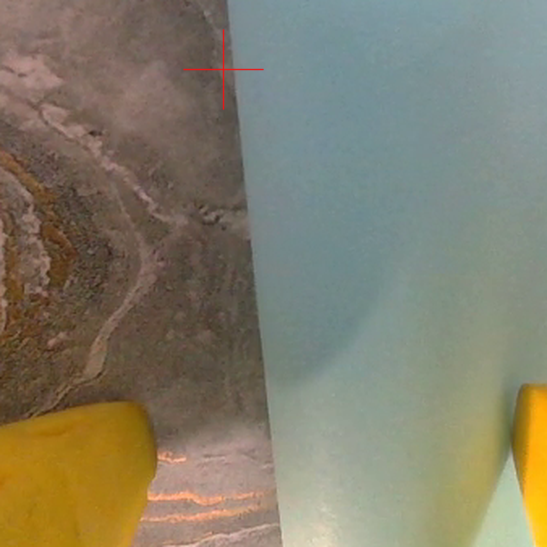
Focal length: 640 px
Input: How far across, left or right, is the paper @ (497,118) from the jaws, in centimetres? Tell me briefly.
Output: Roughly 2.5 cm right for the paper @ (497,118).
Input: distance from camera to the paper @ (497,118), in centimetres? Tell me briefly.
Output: Roughly 8.9 cm from the viewpoint.
